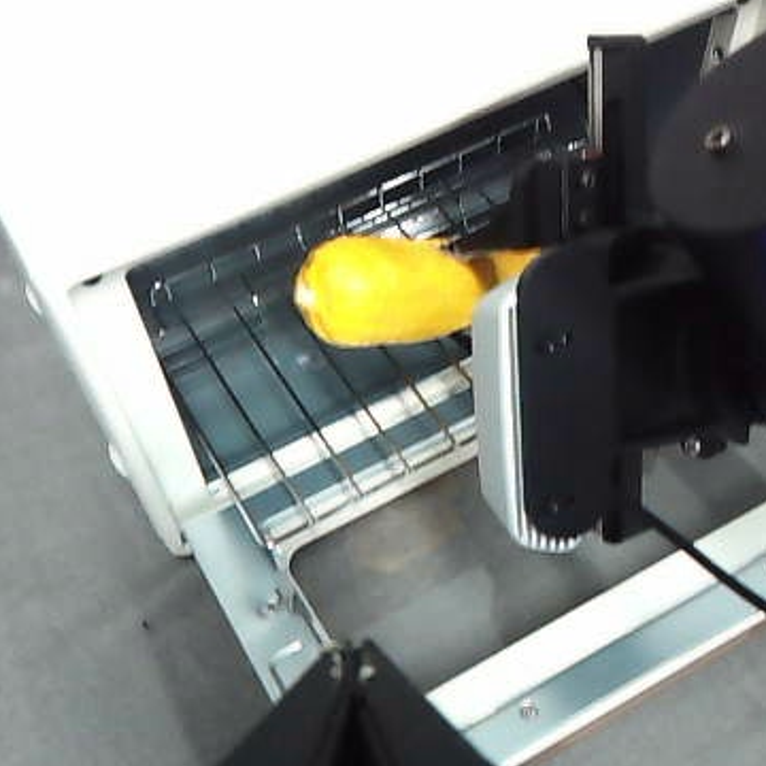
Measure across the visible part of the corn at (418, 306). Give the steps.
True size ~ 3.5 cm
Opposite edges: (418, 239), (418, 343)
Size in the image = 343 - 239 = 104 px
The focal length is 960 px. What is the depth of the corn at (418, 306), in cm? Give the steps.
Distance from the camera = focal length * true size / size in the image = 960 * 3.5 / 104 = 32.3 cm
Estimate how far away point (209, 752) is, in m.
0.417
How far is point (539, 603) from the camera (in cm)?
44.1
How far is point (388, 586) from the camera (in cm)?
45.4
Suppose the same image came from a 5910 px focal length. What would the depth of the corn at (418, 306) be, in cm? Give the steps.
Distance from the camera = focal length * true size / size in the image = 5910 * 3.5 / 104 = 198.9 cm
